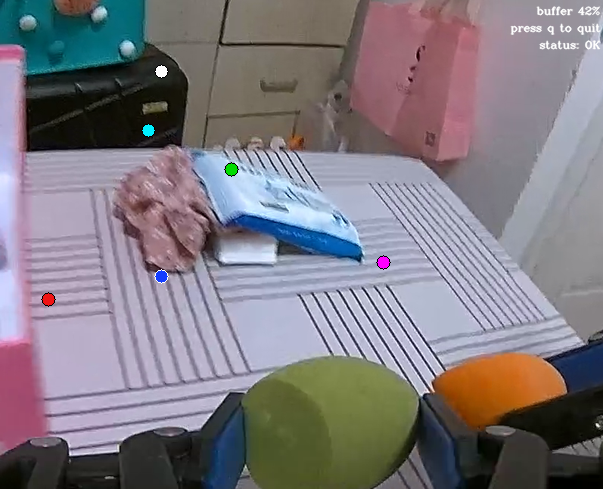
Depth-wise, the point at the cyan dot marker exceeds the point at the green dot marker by twenty-four inches.
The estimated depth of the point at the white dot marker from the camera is thirty-eight inches.
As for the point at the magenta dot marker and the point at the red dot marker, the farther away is the point at the magenta dot marker.
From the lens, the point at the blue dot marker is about fifteen inches away.
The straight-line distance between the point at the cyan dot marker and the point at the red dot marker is twenty-nine inches.
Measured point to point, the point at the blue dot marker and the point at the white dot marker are twenty-eight inches apart.
